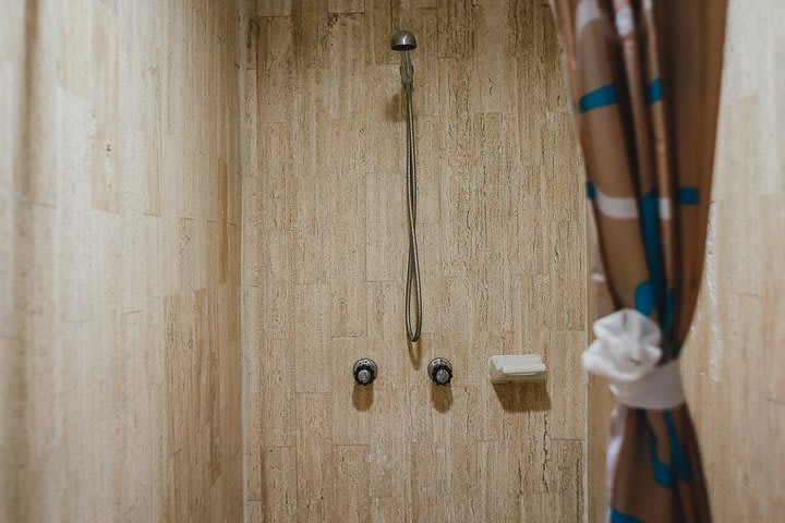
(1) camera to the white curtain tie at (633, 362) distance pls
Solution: 133.1 cm
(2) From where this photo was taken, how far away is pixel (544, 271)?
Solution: 258.0 cm
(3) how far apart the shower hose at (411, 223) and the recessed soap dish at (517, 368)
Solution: 50.1 cm
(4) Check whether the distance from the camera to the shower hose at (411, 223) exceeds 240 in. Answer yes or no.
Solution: no
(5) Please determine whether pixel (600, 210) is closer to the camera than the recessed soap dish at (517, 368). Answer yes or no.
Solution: yes
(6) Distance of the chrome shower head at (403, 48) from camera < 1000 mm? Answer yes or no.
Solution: no
